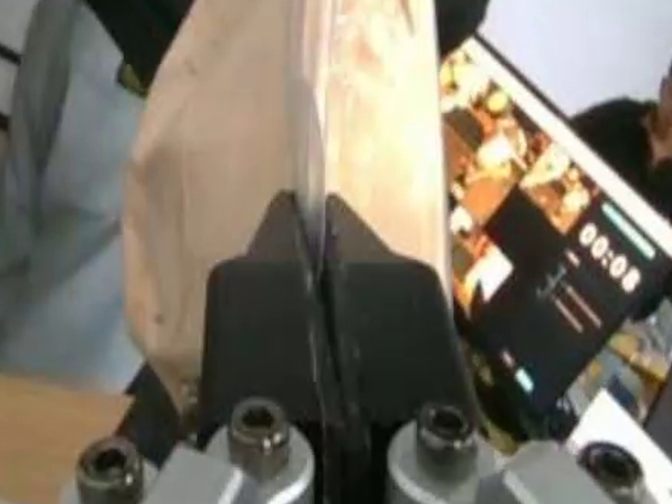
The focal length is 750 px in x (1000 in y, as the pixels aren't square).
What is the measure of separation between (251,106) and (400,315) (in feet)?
0.190

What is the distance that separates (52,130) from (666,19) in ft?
12.339

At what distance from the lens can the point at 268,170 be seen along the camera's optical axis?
16.2 centimetres

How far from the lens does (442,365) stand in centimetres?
11.8

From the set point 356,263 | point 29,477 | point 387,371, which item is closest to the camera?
point 387,371

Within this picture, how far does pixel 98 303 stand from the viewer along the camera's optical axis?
3.322ft

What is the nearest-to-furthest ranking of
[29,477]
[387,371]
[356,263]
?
[387,371] → [356,263] → [29,477]

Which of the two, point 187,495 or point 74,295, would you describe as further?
point 74,295

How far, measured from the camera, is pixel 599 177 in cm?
136.1

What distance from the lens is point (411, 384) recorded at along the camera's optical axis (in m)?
0.115

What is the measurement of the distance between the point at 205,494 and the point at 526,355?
132.8 centimetres

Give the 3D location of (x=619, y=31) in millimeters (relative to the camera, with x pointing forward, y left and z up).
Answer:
(3865, -1387, 825)

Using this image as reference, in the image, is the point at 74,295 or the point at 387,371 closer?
the point at 387,371

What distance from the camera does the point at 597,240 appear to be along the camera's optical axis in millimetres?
1340

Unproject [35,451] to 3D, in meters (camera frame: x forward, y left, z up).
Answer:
(0.601, 0.253, -0.127)

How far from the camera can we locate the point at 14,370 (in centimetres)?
104.4

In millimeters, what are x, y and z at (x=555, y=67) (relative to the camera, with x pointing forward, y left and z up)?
(3755, -1048, 674)

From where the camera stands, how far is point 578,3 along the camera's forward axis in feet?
11.923

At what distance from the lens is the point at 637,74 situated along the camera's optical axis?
410.6cm

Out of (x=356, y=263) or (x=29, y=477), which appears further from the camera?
(x=29, y=477)

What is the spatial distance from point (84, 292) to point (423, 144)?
0.889 metres

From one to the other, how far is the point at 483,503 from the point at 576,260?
51.86 inches

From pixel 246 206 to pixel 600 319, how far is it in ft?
4.056
